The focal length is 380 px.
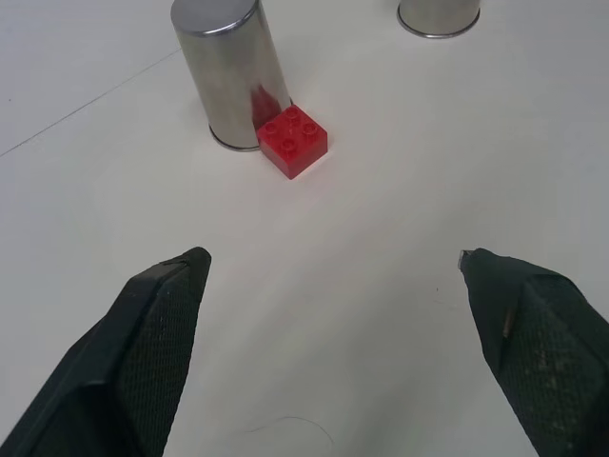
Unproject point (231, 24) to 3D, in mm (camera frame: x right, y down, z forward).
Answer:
(-40, -114, 206)

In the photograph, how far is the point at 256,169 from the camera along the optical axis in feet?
0.889

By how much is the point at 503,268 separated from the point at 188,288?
2.74 inches

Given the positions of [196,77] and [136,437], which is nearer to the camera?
[136,437]

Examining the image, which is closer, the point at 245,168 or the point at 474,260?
the point at 474,260

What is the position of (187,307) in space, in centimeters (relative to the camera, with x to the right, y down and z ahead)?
(-2.6, 1.7, 8.4)

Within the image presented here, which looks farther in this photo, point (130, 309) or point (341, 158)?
point (341, 158)

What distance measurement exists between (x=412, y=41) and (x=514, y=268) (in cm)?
29.2

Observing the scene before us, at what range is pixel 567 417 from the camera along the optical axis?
61 millimetres

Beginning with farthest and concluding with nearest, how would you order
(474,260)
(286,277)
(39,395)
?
(286,277)
(474,260)
(39,395)

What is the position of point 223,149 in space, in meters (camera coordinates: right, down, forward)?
(-0.061, -0.060, 0.282)

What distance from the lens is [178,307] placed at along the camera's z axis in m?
0.079

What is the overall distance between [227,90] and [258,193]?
7.0 centimetres

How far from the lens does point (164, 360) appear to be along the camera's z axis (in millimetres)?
71

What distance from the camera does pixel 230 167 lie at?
0.901ft

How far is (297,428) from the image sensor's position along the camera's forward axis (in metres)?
0.179

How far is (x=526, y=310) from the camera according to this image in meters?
0.070

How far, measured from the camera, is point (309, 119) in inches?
10.22

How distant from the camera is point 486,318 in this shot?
3.35 inches

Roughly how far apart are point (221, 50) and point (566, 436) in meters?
0.227

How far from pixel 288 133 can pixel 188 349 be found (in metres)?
0.197

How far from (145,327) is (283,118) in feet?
0.723

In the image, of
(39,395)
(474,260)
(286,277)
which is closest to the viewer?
(39,395)
